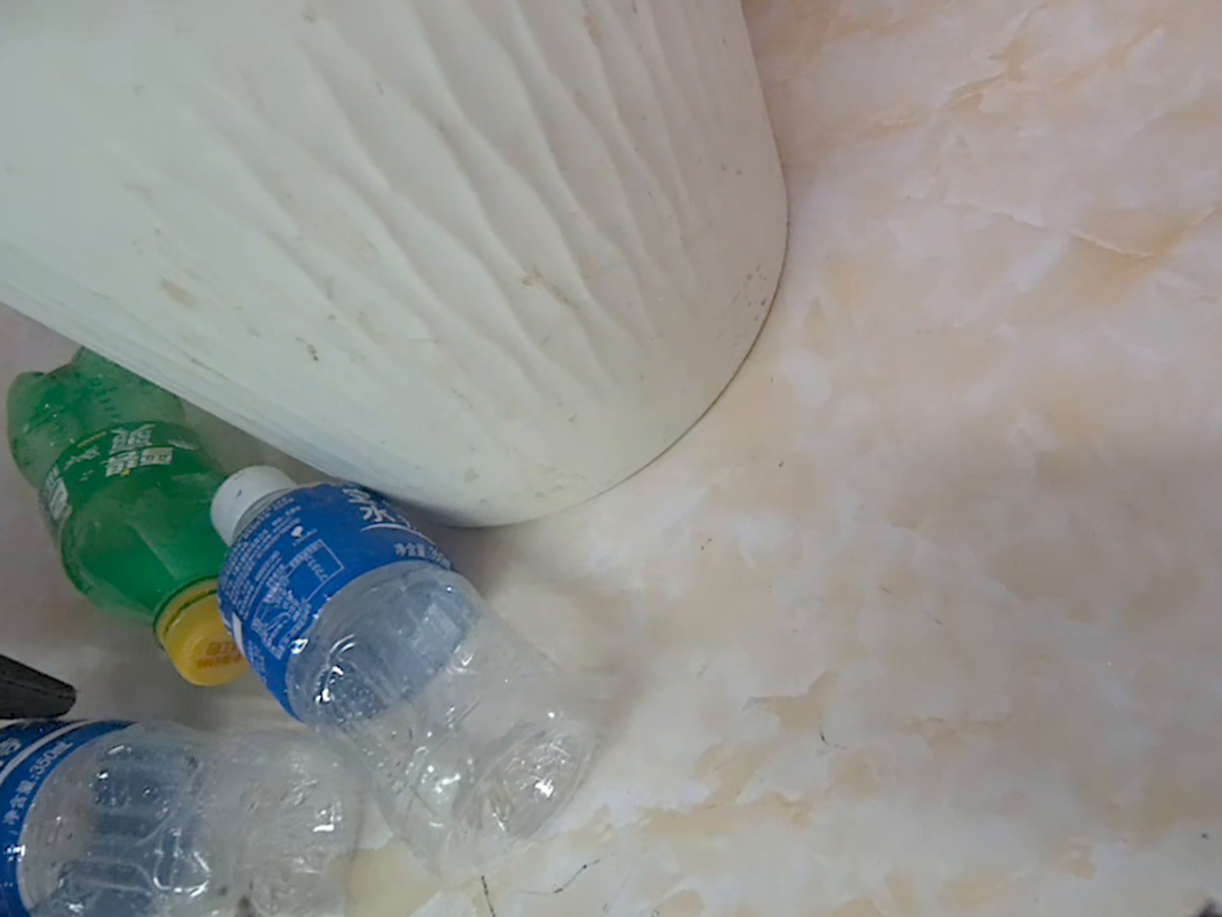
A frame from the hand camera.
The bottle seen at (366, 629) — real length in metres? Number only.

0.158

How far is the bottle seen at (366, 629) away from the round cream-white ribbed plastic bin seen at (259, 40) in metres? Number only.

0.152

Need depth of the round cream-white ribbed plastic bin from the camera. (in metres) Number only.

0.156

Camera distance of the bottle seen at (366, 629) in metres? Number only.

0.255

